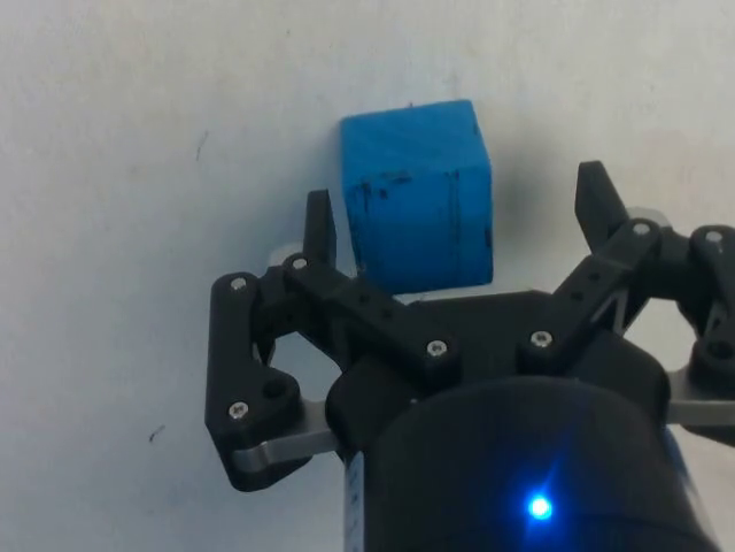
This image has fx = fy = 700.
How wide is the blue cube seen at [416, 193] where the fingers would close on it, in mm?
48 mm wide.
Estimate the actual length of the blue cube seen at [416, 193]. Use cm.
Best guess, 6.8 cm.
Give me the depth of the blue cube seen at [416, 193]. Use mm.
Depth: 228 mm.
